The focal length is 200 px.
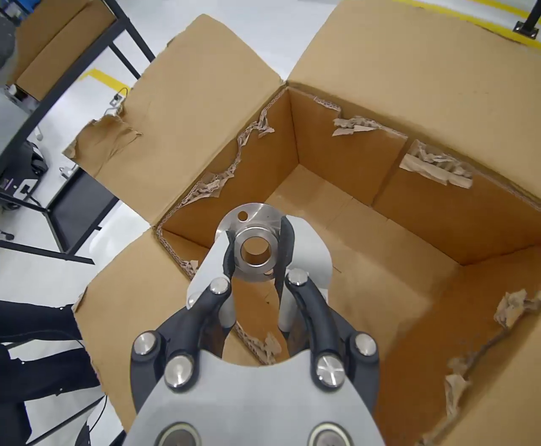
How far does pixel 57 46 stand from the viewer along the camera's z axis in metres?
0.416

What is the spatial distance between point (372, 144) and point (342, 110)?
48mm

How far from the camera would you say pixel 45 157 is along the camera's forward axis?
1.672 m

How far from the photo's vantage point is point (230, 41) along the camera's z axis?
22.0 centimetres

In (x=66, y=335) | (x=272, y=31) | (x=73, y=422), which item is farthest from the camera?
(x=272, y=31)

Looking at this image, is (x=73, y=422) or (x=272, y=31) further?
(x=272, y=31)

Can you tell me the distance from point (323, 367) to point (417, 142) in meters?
0.201

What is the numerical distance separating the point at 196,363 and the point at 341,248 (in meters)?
0.292

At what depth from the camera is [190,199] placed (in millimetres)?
237

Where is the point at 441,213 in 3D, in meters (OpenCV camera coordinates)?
(0.197, -0.017, 0.222)

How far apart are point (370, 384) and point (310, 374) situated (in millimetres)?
21

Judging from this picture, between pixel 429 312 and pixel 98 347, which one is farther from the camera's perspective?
pixel 429 312

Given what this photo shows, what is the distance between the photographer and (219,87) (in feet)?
0.727

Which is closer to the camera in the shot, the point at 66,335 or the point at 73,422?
the point at 66,335

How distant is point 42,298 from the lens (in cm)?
126.8

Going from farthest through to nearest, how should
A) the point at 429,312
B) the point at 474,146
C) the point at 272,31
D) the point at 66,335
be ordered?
the point at 272,31 > the point at 66,335 > the point at 429,312 > the point at 474,146

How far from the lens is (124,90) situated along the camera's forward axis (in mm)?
1641

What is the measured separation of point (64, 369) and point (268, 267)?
1.102 metres

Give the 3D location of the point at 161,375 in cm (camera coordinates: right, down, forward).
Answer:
(-3.4, 4.8, 6.7)

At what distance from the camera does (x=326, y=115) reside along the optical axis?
0.740 ft

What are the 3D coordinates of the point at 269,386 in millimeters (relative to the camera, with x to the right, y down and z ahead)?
(1, 47, 61)

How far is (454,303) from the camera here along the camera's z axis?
224 mm

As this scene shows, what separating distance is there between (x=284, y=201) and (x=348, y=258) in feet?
0.465
